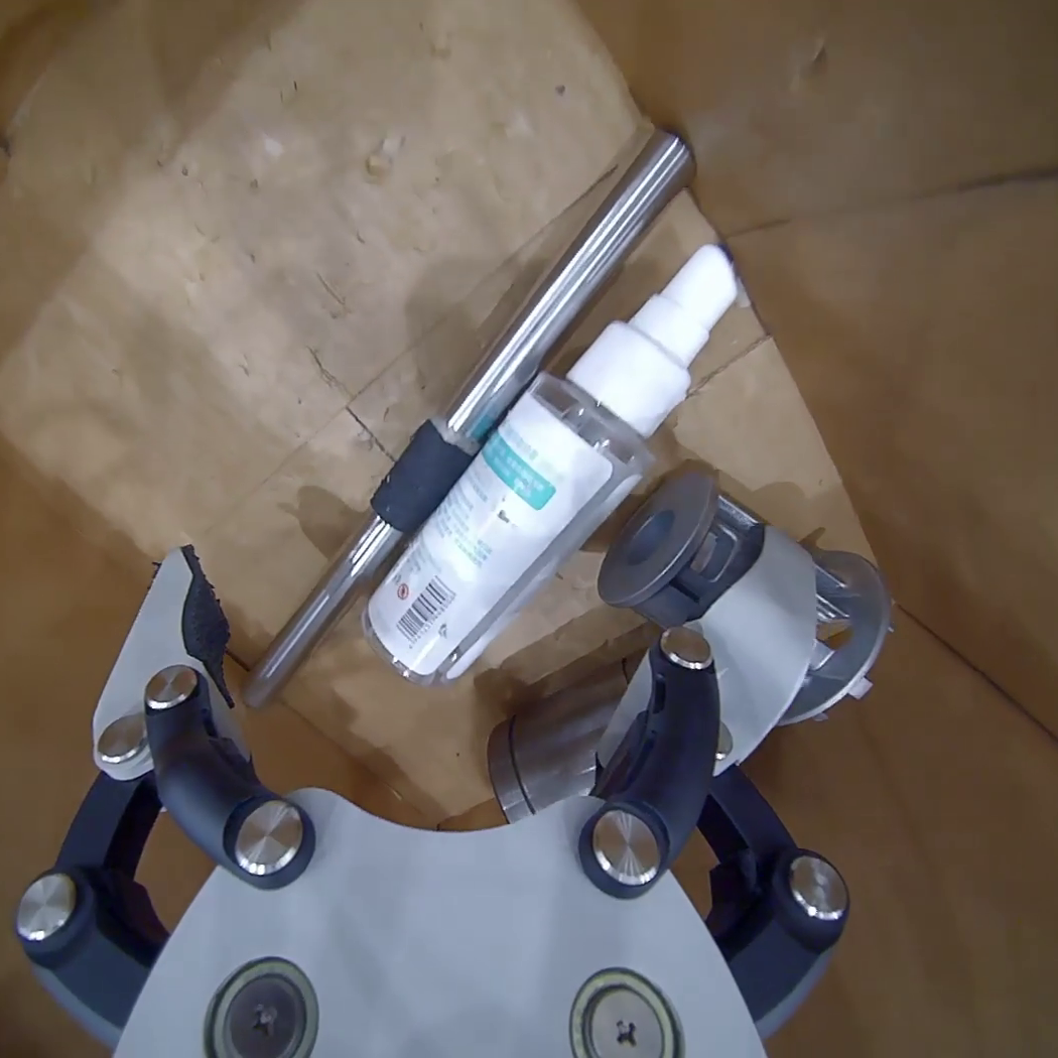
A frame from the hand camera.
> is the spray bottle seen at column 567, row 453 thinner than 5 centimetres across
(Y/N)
Y
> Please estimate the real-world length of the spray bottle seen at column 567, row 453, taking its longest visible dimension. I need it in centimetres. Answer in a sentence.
The longest side of the spray bottle seen at column 567, row 453 is approximately 13.8 centimetres.
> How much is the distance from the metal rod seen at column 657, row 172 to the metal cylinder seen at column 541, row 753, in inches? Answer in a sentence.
As the crow flies, the metal rod seen at column 657, row 172 to the metal cylinder seen at column 541, row 753 is 6.8 inches.
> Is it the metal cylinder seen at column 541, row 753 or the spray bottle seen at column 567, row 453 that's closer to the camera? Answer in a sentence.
Of the spray bottle seen at column 567, row 453 and the metal cylinder seen at column 541, row 753, the one nearer the lens is the spray bottle.
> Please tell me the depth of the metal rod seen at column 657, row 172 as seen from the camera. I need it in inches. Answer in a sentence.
The metal rod seen at column 657, row 172 appears at a camera distance of 4.4 inches.
